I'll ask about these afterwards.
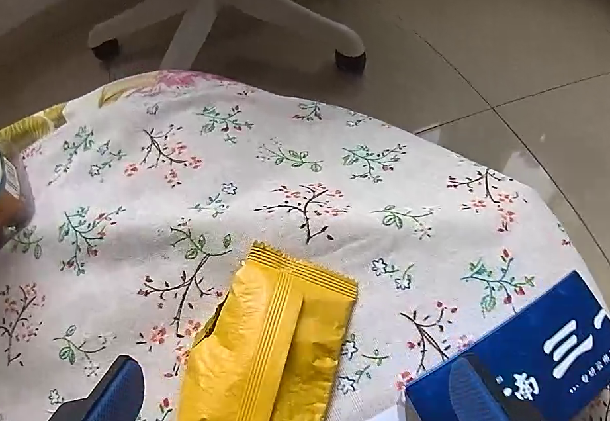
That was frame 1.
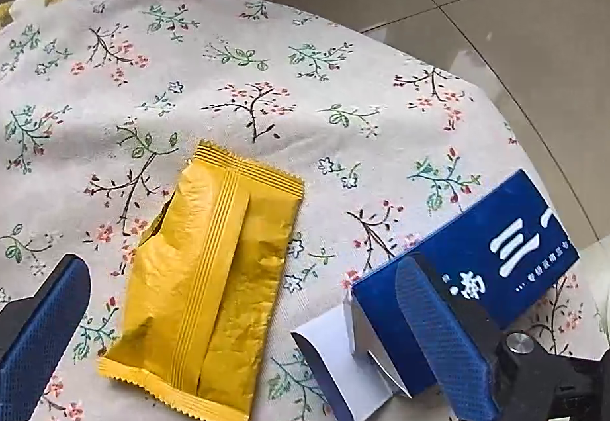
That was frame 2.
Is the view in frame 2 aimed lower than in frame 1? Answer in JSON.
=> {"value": "yes"}
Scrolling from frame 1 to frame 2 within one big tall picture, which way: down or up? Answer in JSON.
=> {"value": "down"}
